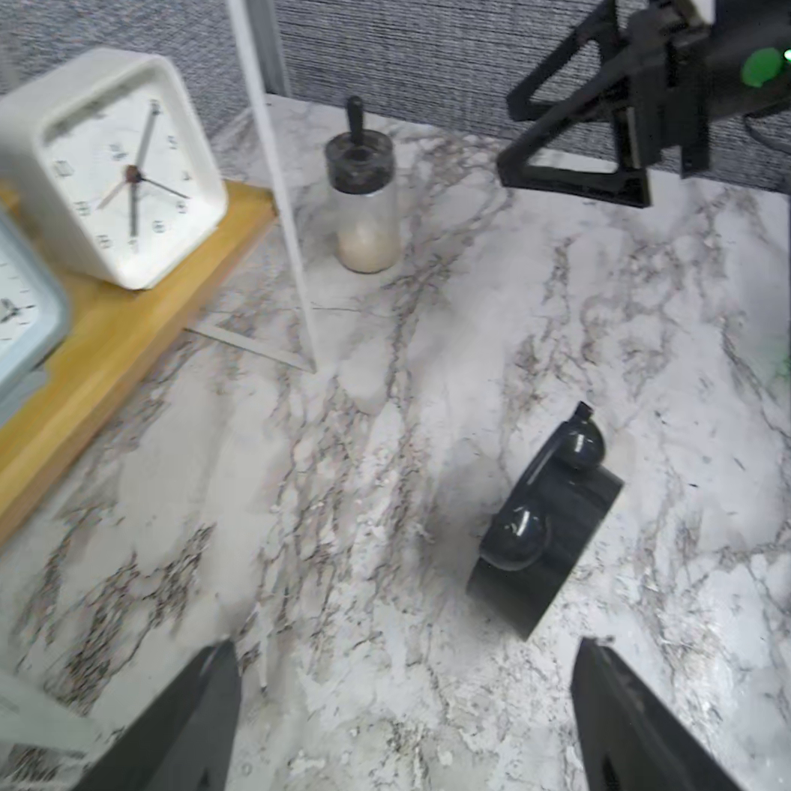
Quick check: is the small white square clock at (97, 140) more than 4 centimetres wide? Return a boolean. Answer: True
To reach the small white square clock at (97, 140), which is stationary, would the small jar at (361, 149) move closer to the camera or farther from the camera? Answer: closer
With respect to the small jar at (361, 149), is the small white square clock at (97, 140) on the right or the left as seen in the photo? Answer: left
